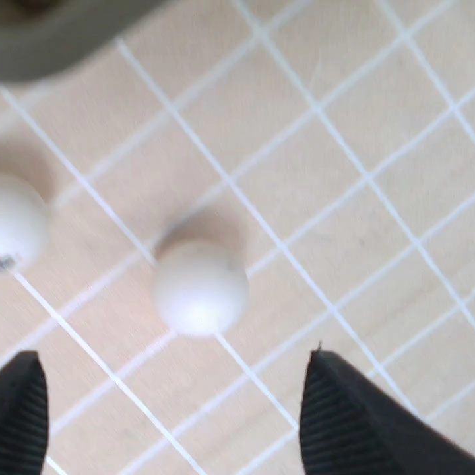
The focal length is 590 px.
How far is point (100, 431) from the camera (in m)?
0.273
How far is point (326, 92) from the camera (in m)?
0.255
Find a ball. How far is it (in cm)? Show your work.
Location: (200, 285)
Edges: (152, 289), (248, 289)
Apparent span = 248 − 152 = 96 px
Actual span ≈ 3.7 cm
Depth = focal length × actual span ÷ apparent span = 590 × 3.7 ÷ 96 = 22.7 cm
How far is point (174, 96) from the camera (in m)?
0.248
